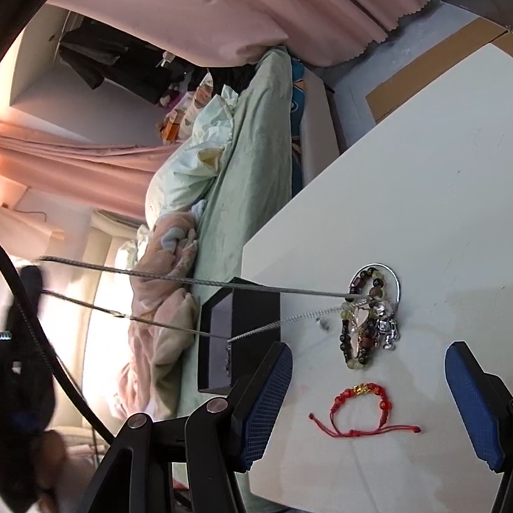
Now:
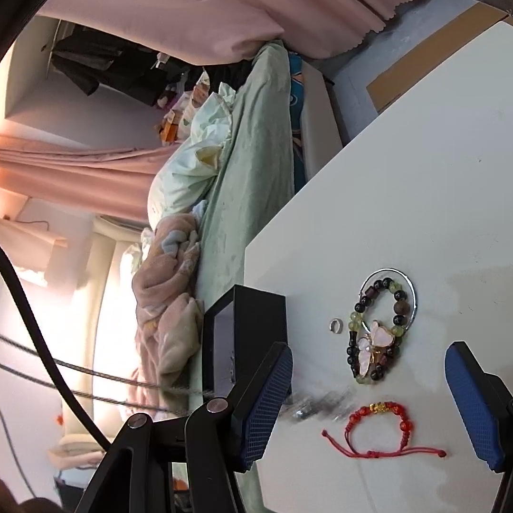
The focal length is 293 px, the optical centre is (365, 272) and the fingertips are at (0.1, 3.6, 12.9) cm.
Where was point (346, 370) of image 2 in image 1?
[338, 356]
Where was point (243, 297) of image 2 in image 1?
[241, 291]
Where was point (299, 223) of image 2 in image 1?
[297, 224]
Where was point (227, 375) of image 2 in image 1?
[222, 367]
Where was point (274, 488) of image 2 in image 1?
[260, 473]
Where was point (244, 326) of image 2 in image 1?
[242, 317]
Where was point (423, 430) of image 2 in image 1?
[401, 408]
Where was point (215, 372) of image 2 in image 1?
[211, 364]
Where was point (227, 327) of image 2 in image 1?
[224, 321]
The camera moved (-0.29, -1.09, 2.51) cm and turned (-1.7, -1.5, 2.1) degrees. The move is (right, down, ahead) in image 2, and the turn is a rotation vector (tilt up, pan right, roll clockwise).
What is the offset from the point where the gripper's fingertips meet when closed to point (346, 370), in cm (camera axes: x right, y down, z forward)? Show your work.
Same point in image 1: (338, 356)
Lens distortion: small
With the camera's turn undone = (338, 356) rotated by (1.7, 1.5, -2.1) degrees = (349, 347)
Parallax in y = 347 − 370 = -23 px
Pixels from centre = 347 − 272 = 75 px
Depth = (focal length × move down − pixels from centre × move ahead) ÷ parallax = (293 × (-1.09) − 75 × 2.51) ÷ (-23) = (-319.37 − 188.25) ÷ (-23) = -507.62 ÷ (-23) = 22.1 cm
Right of the camera ≈ -1.4 cm
Down from the camera ≈ 7.6 cm
From the fingertips = (right, down, depth) − fingertips = (-1.4, 7.6, 22.1) − (0.1, 3.6, 12.9) = (-1.5, 4.0, 9.2) cm
Between the fingers? no
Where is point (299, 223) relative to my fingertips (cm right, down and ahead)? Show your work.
Same point in image 1: (297, 224)
Lens distortion: small
With the camera's turn undone = (297, 224) rotated by (1.7, 1.5, -2.1) degrees = (303, 218)
Parallax in y = 218 − 223 = -5 px, too small to triangulate
Depth ≈ 31.4 cm
Right of the camera ≈ -7.2 cm
Down from the camera ≈ -5.4 cm
From the fingertips = (right, down, depth) − fingertips = (-7.2, -5.4, 31.4) − (0.1, 3.6, 12.9) = (-7.3, -9.0, 18.5) cm
Between the fingers? no
